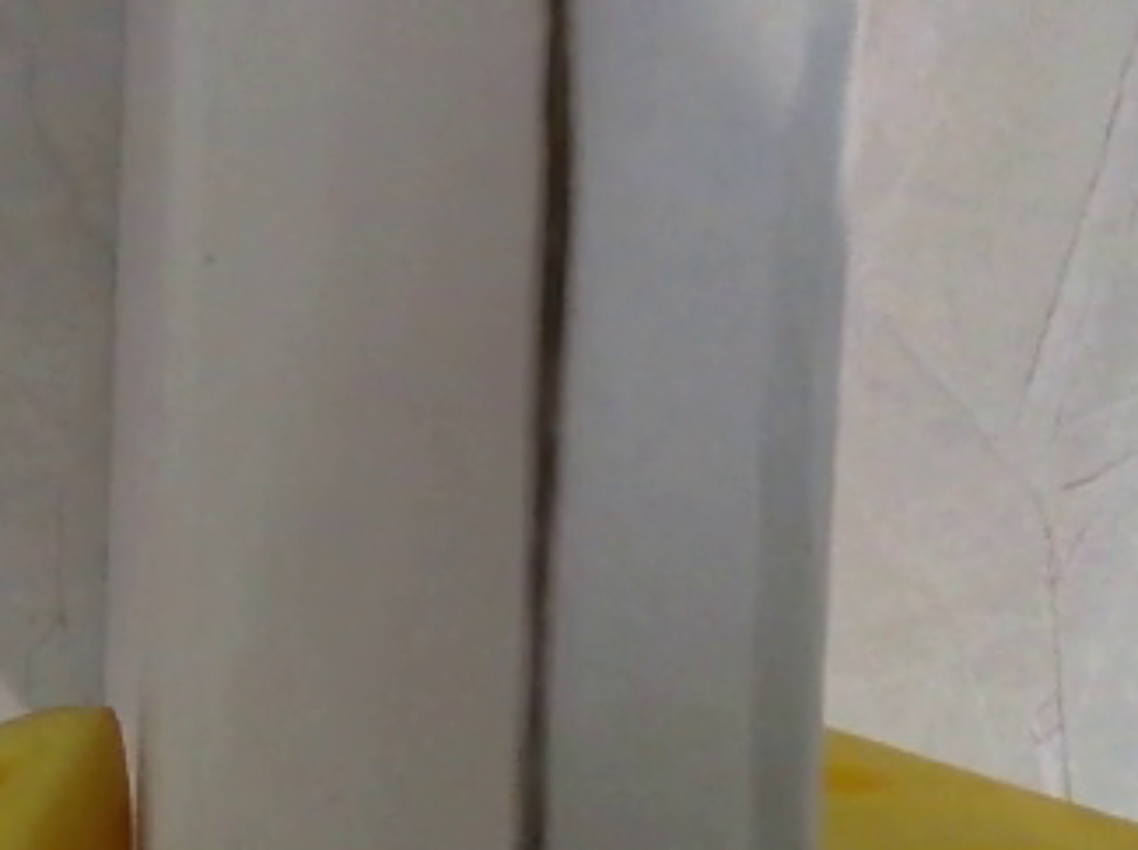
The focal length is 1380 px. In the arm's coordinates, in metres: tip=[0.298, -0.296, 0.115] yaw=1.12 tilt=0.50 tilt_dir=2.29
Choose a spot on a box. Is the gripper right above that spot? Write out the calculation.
Box: at (481, 225)
Spot straight below the gripper: (401, 783)
Error right in the image ≈ -0.004 m
Error up in the image ≈ 0.037 m
Image right, in the arm's axes = (cos(yaw), sin(yaw)) = (cos(1.12), sin(1.12)) = (0.436, 0.900)
Image up, in the arm's axes = (-sin(yaw), cos(yaw)) = (-0.900, 0.436)
Move = error right * image right + error up * image up = -0.004 * (0.436, 0.900) + 0.037 * (-0.900, 0.436) = (-0.035, 0.013) m
Goal = tip + move = (0.298, -0.296) + (-0.035, 0.013) = (0.263, -0.283) m
Distance to move = sqrt((-0.035)^2 + 0.013^2) = 0.037 m
Lined up (within 0.02 m)? 0.037 >= 0.02, so no
